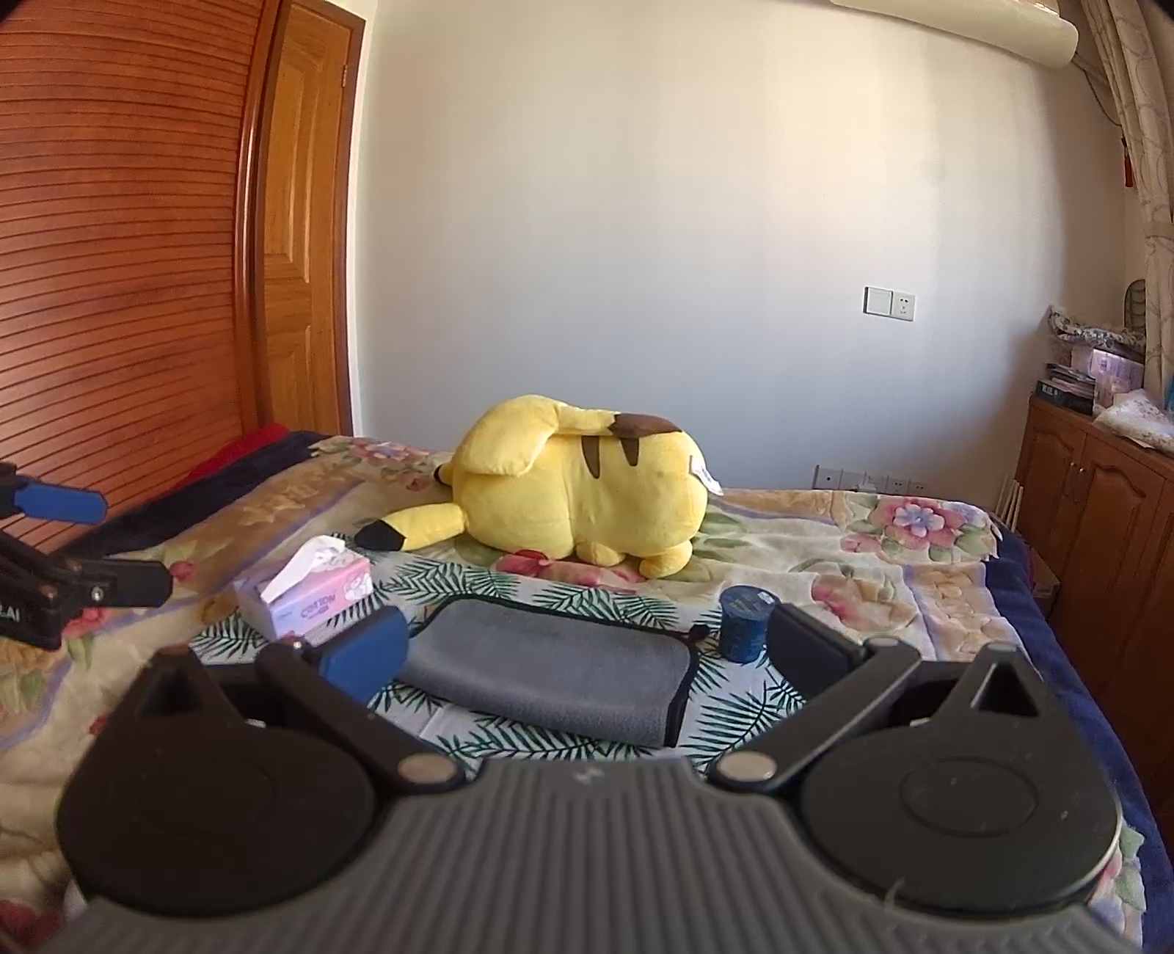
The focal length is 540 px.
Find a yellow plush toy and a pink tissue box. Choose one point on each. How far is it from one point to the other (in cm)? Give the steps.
Yellow plush toy: pixel (544, 475), depth ≈ 76.2 cm
Pink tissue box: pixel (336, 584), depth ≈ 56.7 cm
Offset across the image ≈ 25.9 cm
Depth offset = 76.2 - 56.7 = 19.5 cm
Distance = √(offset across the image² + depth offset²) = √(25.9² + 19.5²) = 32.4 cm
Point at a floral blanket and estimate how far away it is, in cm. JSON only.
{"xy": [870, 564], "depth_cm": 77.6}
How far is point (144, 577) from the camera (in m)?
0.164
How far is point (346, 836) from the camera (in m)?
0.042
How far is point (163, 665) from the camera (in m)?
0.068
